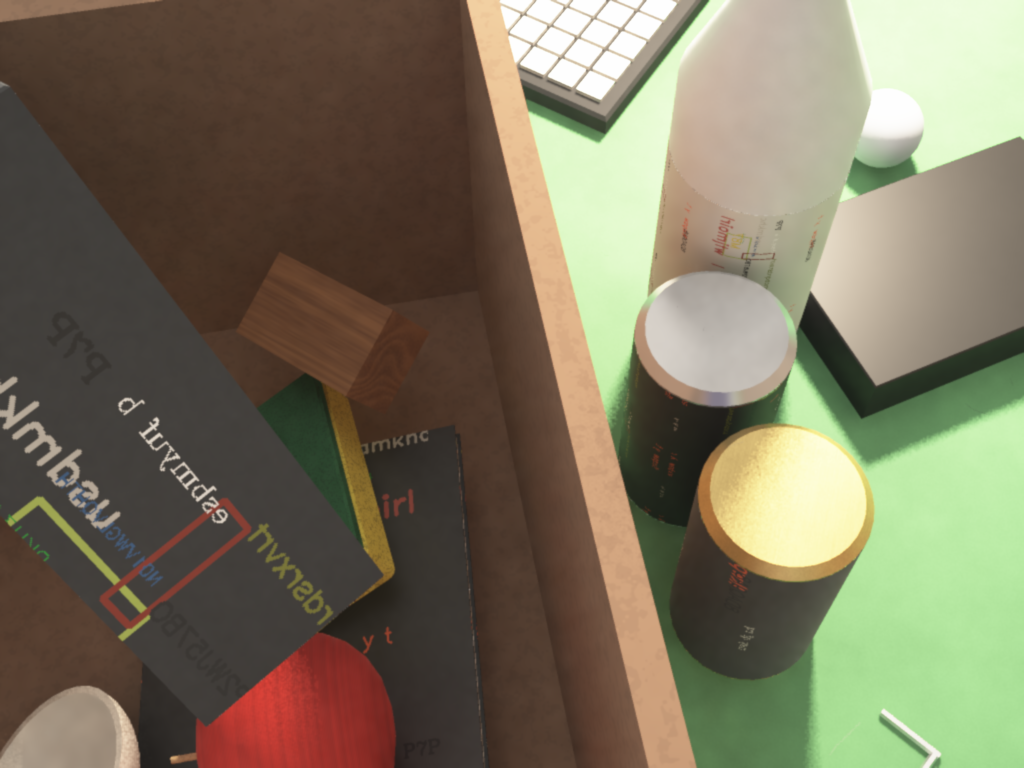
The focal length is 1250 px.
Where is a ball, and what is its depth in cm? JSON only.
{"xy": [890, 129], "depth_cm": 67.5}
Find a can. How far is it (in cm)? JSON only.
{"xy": [767, 548], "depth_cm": 45.7}
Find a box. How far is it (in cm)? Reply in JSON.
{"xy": [923, 280], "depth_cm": 63.0}
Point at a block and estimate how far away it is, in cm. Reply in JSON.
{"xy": [333, 333], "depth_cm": 53.4}
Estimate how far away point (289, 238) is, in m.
0.60
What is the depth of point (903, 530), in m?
0.59
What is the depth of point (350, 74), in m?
0.52
